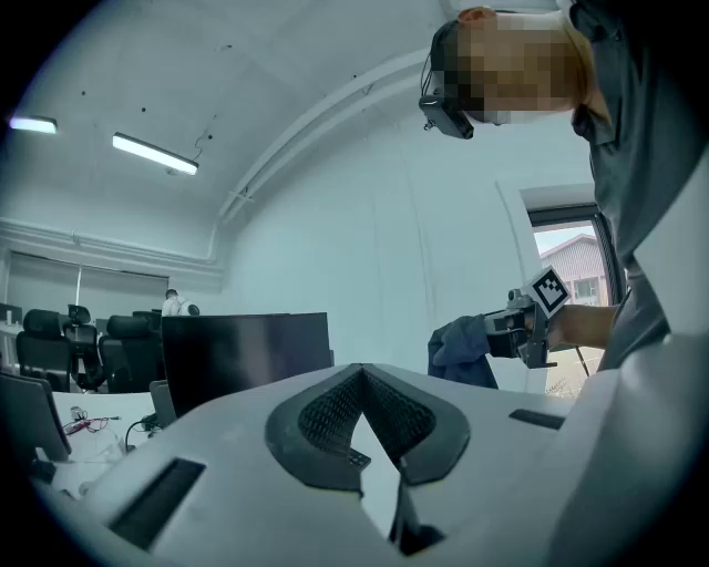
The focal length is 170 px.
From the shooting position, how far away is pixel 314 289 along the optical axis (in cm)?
140.8

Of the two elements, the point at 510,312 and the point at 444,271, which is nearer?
the point at 510,312

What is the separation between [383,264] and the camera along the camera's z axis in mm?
1082

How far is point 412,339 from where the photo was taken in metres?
0.921

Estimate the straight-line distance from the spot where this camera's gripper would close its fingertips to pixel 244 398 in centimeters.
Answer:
7.8

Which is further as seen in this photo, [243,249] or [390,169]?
[243,249]

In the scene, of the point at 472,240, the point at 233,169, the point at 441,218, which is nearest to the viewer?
the point at 472,240

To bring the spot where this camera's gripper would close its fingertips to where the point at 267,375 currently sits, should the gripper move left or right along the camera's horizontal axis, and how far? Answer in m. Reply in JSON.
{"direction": "left", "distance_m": 0.315}

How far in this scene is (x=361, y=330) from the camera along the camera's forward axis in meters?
1.105

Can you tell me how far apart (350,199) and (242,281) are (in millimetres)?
2158

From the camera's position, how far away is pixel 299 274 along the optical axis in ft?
5.076

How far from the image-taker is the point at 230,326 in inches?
16.93

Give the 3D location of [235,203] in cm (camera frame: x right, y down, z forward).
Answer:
(-200.2, -131.4, 224.6)

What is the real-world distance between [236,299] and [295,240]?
1701 mm

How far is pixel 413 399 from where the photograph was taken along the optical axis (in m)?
0.060

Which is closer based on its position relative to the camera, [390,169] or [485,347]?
[485,347]

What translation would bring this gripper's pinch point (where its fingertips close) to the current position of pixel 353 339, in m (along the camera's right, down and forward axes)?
(-0.029, 0.343, 1.018)

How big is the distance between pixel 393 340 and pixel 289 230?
1556 millimetres

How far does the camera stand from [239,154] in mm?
1717

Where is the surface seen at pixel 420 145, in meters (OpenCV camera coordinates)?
(0.482, -1.045, 1.015)

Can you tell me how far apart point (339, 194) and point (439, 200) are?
0.867 m

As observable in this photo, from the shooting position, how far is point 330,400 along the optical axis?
0.070m

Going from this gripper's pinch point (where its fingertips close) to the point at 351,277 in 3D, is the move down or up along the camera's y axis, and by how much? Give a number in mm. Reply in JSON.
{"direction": "up", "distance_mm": 92}

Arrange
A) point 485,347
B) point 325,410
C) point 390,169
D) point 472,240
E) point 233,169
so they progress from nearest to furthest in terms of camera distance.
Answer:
point 325,410 < point 485,347 < point 472,240 < point 390,169 < point 233,169

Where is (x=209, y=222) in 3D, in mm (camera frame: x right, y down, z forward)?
(-2655, -1099, 2346)

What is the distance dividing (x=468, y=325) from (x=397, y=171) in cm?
125.9

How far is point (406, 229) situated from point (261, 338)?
97.8 cm
